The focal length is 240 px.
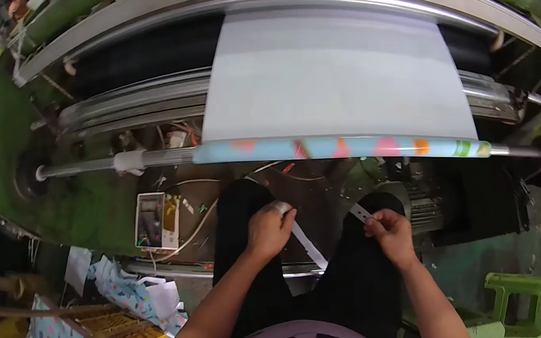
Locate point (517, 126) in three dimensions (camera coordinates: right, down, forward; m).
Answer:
(0.600, -0.121, 0.363)

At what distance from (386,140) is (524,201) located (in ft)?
1.58

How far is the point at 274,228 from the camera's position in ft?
1.36

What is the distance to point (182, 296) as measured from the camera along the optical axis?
3.314ft

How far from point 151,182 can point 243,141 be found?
876 mm

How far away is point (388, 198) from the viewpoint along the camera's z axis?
0.50m

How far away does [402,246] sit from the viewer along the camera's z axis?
0.35 m

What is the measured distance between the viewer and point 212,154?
32.5 centimetres

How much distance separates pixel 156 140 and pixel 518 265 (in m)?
2.05

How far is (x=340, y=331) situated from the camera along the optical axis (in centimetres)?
31.4

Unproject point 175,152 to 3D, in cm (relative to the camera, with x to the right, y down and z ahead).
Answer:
(-13.9, -2.4, 33.5)

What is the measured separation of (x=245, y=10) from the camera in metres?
0.42

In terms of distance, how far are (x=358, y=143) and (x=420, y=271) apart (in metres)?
0.24

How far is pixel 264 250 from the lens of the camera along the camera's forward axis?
404mm

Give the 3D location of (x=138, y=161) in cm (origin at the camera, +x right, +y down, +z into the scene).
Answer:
(-20.7, -1.4, 33.8)

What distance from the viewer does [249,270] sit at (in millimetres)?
389
